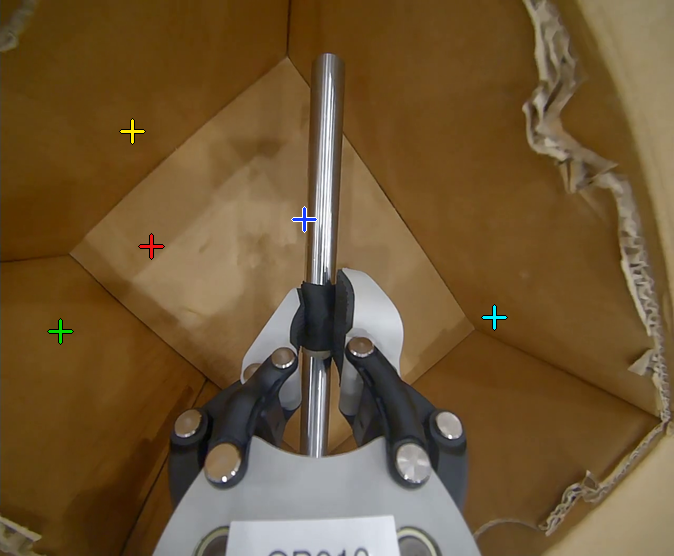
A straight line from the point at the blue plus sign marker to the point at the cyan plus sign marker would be 6.9 inches long.
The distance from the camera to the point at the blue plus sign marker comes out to 8.2 inches.
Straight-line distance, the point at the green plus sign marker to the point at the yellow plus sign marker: 4.7 inches.
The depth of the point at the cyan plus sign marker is 8.2 inches.
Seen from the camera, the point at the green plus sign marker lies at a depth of 5.4 inches.
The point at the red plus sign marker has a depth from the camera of 7.5 inches.
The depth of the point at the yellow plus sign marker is 5.2 inches.
